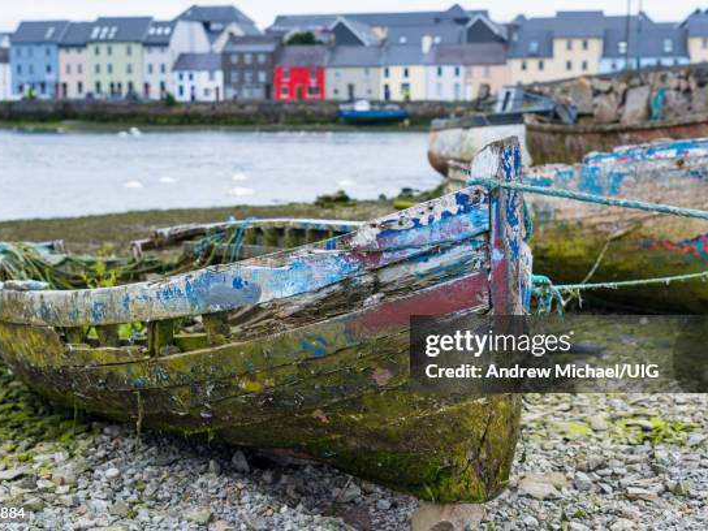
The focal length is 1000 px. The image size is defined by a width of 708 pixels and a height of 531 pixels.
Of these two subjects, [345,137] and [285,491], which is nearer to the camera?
[285,491]

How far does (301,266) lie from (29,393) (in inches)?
147

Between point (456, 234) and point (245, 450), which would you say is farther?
point (245, 450)

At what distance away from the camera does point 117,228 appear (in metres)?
19.4

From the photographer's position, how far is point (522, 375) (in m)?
5.26

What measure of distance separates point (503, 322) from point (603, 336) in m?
4.79

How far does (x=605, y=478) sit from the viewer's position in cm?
597

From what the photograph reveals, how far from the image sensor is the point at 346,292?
5.03 meters

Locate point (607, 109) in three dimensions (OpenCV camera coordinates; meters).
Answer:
(6.04, -3.71, 24.00)

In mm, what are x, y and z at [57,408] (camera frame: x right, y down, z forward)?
(-2191, 1055, 7381)

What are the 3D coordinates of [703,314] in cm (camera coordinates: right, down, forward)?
(329, 46, 947)

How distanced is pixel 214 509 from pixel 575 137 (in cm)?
1380

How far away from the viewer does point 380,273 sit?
4964 millimetres

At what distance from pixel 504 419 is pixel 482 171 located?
128 cm

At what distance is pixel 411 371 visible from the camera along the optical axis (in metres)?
4.97

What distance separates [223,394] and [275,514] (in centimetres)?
71

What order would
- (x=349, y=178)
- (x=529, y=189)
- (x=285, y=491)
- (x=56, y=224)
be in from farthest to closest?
(x=349, y=178), (x=56, y=224), (x=285, y=491), (x=529, y=189)

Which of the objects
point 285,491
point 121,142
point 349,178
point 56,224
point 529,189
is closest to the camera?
point 529,189

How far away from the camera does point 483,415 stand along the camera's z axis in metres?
5.03

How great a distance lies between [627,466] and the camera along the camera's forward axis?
6.11 meters

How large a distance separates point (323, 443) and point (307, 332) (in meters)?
0.70

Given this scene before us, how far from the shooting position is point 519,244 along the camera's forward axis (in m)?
4.99
